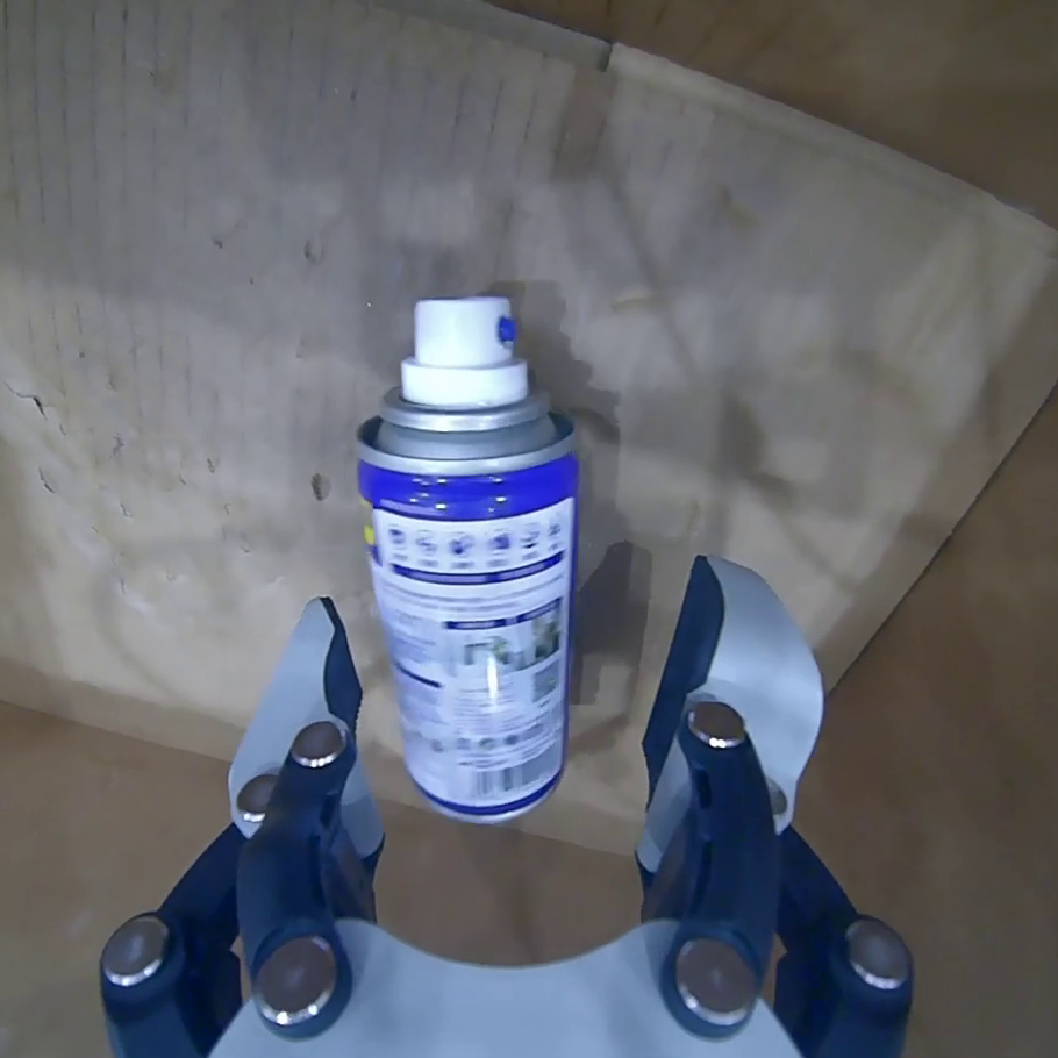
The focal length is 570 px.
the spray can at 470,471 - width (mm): 39
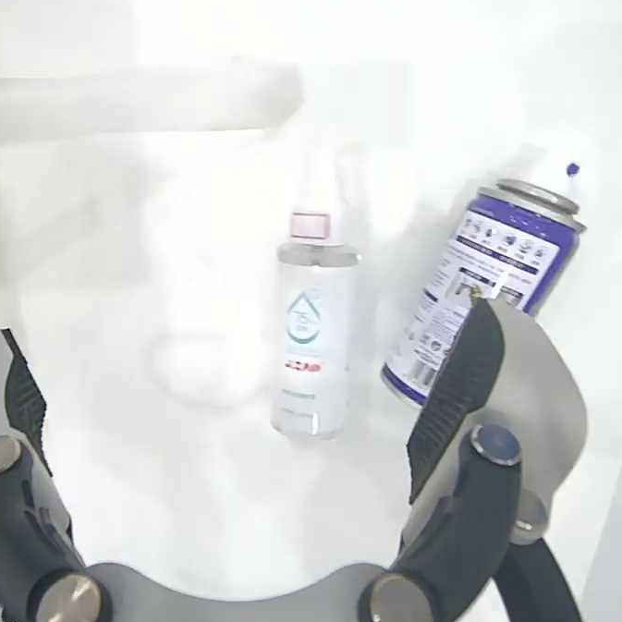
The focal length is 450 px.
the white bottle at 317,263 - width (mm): 36
